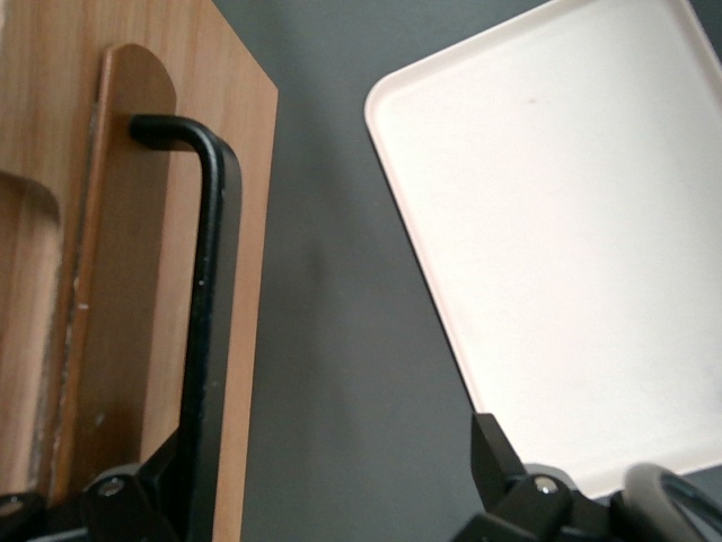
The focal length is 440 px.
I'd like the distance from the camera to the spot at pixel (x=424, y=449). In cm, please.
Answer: 37 cm
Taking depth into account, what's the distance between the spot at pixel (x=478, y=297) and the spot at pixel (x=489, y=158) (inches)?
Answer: 5 in
